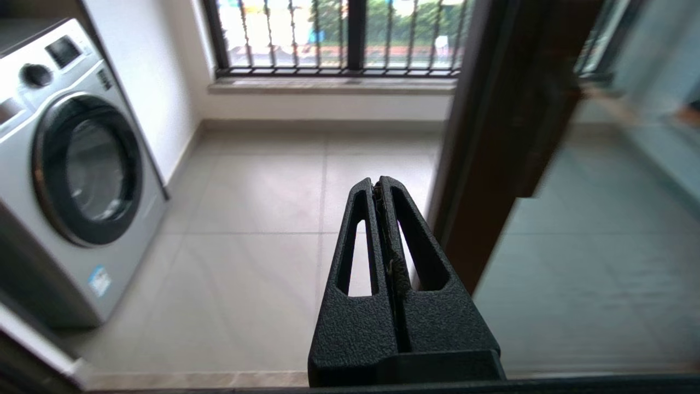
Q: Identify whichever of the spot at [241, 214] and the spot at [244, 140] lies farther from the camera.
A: The spot at [244, 140]
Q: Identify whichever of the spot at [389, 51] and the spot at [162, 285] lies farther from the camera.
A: The spot at [389, 51]
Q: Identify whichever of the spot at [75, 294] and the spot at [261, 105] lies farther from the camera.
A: The spot at [261, 105]
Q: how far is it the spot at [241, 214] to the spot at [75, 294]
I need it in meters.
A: 0.70 metres
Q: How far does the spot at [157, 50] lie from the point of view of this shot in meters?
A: 1.68 metres
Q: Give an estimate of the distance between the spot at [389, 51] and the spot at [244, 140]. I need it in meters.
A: 0.98 metres
